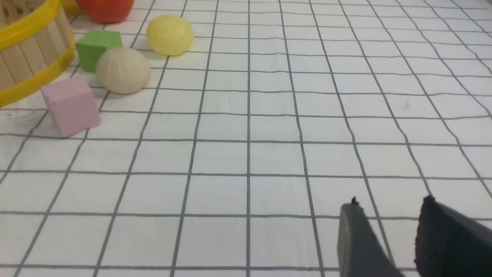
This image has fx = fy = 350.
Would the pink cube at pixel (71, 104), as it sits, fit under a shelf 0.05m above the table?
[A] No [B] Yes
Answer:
[B]
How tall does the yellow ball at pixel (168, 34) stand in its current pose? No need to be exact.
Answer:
0.04m
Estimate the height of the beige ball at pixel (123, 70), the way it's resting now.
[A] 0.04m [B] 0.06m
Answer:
[A]
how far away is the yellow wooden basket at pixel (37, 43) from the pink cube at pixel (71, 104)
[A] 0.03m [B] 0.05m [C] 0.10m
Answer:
[C]
